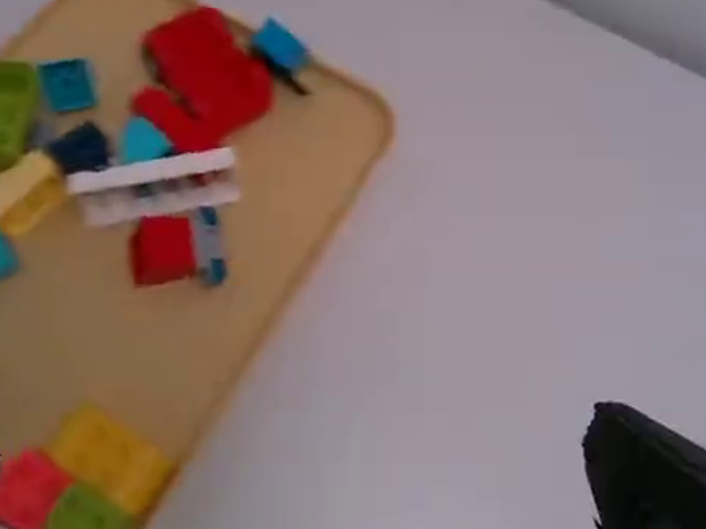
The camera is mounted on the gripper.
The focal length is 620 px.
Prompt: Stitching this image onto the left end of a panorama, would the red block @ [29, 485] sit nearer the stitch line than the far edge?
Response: no

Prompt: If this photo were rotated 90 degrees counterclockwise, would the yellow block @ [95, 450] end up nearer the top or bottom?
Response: bottom

